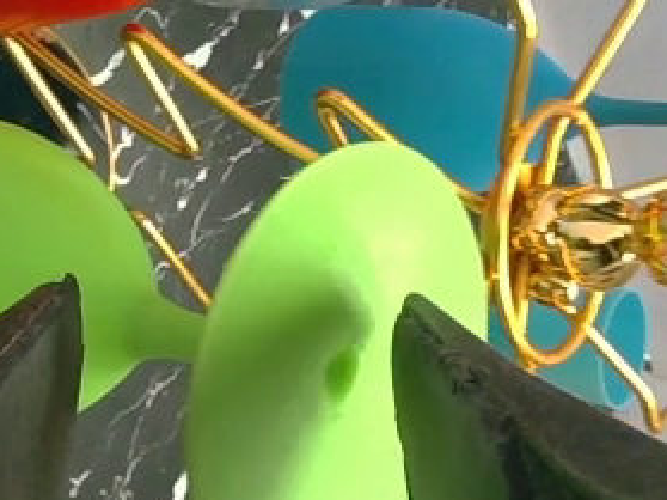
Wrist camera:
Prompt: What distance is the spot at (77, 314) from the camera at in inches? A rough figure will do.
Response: Around 6 in.

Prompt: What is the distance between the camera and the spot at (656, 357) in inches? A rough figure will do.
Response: Around 47 in.

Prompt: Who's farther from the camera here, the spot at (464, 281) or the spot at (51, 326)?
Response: The spot at (464, 281).

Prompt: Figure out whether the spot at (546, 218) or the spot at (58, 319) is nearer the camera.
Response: The spot at (58, 319).

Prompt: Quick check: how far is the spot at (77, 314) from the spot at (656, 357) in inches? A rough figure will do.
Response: Around 44 in.

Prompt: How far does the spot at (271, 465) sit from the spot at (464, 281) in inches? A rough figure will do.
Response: Around 2 in.

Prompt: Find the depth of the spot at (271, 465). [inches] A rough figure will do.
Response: Around 5 in.

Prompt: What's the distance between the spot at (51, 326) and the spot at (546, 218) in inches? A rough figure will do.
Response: Around 5 in.

